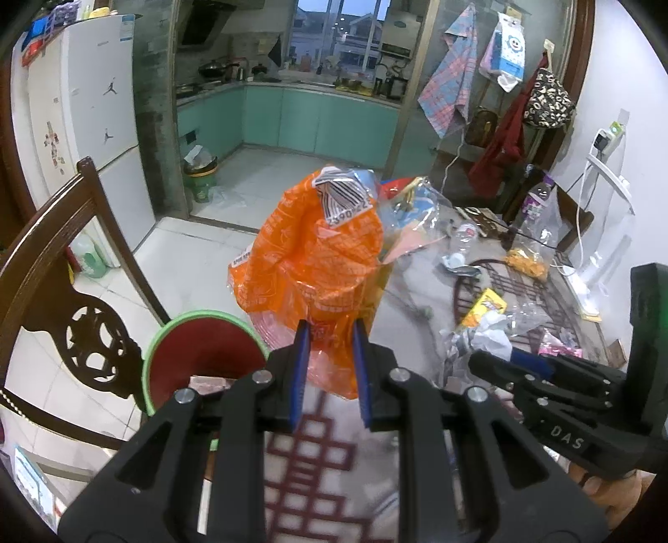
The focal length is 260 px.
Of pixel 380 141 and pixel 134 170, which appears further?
pixel 380 141

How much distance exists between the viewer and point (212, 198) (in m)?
1.740

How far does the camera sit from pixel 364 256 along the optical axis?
10.2 centimetres

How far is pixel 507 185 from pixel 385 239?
53.85 inches

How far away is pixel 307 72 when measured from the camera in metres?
2.325

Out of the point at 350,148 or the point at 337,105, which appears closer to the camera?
the point at 337,105

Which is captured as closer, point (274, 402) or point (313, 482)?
point (274, 402)

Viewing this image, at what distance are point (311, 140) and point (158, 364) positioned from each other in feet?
8.421

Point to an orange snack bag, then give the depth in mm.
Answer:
(317, 267), 106 mm

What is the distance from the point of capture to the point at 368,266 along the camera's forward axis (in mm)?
104

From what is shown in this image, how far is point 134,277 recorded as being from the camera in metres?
0.407

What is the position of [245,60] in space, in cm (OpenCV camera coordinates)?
(-103.6, -239.5, 222.4)

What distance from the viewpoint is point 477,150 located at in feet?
3.167

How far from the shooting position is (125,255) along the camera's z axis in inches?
14.92

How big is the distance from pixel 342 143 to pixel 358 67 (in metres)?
0.996

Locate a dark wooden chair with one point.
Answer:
(54,267)

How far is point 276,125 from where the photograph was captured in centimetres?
239.0

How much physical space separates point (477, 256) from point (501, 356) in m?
0.485

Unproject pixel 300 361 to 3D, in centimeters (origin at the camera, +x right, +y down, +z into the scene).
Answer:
(-1.2, 3.7, 8.9)
